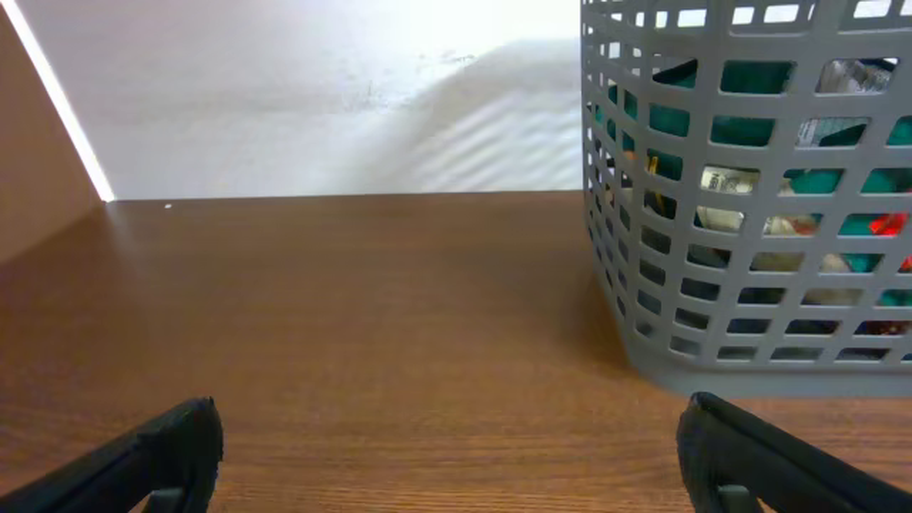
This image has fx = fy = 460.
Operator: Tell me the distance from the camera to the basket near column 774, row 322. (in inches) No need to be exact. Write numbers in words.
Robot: ten inches
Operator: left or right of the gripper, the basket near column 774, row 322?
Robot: right
